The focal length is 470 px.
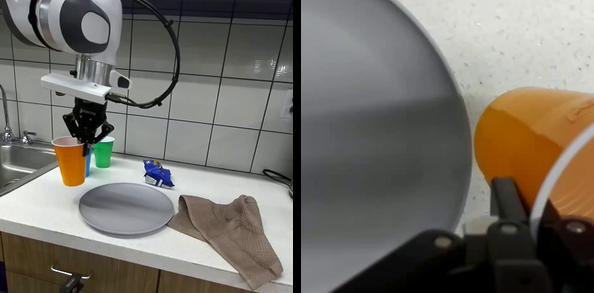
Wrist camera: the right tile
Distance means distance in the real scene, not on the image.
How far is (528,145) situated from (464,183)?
6.56 inches

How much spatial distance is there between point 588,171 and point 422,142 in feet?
0.44

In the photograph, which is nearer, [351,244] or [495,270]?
[495,270]

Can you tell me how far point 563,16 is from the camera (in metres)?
0.30

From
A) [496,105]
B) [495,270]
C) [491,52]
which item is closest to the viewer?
[495,270]

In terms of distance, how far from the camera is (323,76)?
0.949ft

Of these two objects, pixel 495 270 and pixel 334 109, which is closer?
pixel 495 270

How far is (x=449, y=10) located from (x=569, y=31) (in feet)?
0.26

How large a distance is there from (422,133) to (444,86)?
3.5cm

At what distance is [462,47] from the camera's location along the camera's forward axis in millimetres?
301

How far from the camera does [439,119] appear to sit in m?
0.31

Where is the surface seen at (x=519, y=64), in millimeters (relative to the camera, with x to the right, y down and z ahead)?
(47, -54, 312)

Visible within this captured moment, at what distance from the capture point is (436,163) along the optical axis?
321mm

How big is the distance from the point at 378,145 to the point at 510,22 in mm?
116

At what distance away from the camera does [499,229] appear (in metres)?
0.13

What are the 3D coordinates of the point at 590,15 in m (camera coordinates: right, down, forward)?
(0.091, -0.084, 0.308)

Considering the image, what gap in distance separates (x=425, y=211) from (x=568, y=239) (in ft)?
0.71

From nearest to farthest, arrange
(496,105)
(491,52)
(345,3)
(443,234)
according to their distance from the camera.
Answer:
(443,234), (496,105), (345,3), (491,52)

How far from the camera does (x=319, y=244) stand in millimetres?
327

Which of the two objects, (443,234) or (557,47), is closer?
(443,234)

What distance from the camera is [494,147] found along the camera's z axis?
206 mm

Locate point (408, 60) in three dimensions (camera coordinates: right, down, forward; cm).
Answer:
(-2.5, -5.4, 29.5)

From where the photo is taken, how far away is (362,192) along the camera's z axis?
0.32 meters
